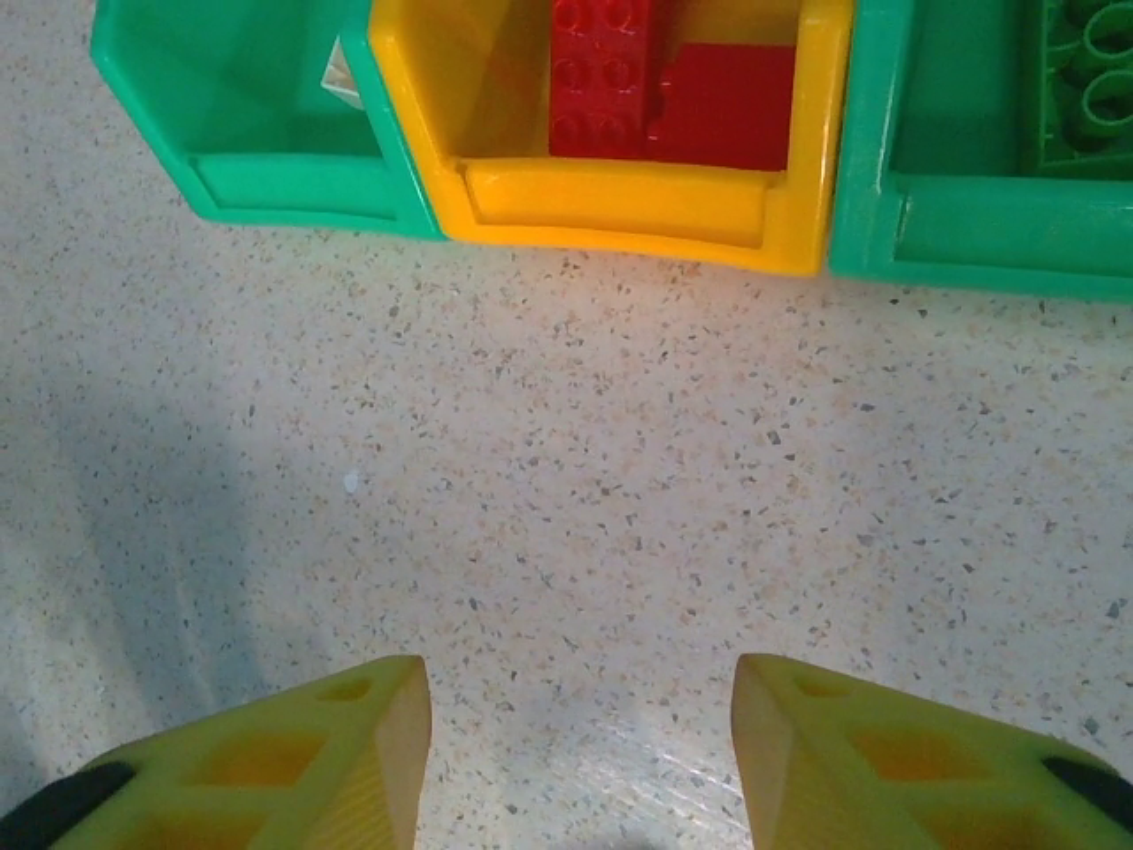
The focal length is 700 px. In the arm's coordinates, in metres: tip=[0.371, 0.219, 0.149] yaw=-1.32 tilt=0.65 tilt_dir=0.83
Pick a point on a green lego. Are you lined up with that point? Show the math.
Green lego: pixel (1089, 80)
Where the gripper would land, going straight down: (744, 571)
Offset right in the picture ≈ 0.091 m
Offset up in the picture ≈ 0.124 m
Picture right, in the arm's axes = (cos(yaw), sin(yaw)) = (cos(-1.32), sin(-1.32)) = (0.248, -0.969)
Picture up, in the arm's axes = (-sin(yaw), cos(yaw)) = (0.969, 0.248)
Move = offset right × picture right + offset up × picture up = 0.091 × (0.248, -0.969) + 0.124 × (0.969, 0.248) = (0.143, -0.057) m
New position = tip + move = (0.371, 0.219) + (0.143, -0.057) = (0.514, 0.162) m
Distance to move = √(0.143² + (-0.057)²) = 0.154 m
Lined up (within 0.02 m)? 0.154 ≥ 0.02, so no
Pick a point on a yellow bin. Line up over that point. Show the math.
Yellow bin: pixel (620, 195)
Where the gripper would land, going straight down: (744, 571)
Offset right in the picture ≈ -0.023 m
Offset up in the picture ≈ 0.107 m
Picture right, in the arm's axes = (cos(yaw), sin(yaw)) = (cos(-1.32), sin(-1.32)) = (0.248, -0.969)
Picture up, in the arm's axes = (-sin(yaw), cos(yaw)) = (0.969, 0.248)
Move = offset right × picture right + offset up × picture up = -0.023 × (0.248, -0.969) + 0.107 × (0.969, 0.248) = (0.098, 0.049) m
New position = tip + move = (0.371, 0.219) + (0.098, 0.049) = (0.469, 0.268) m
Distance to move = √(0.098² + 0.049²) = 0.110 m
Lined up to begin with (within 0.02 m)? 0.110 ≥ 0.02, so no
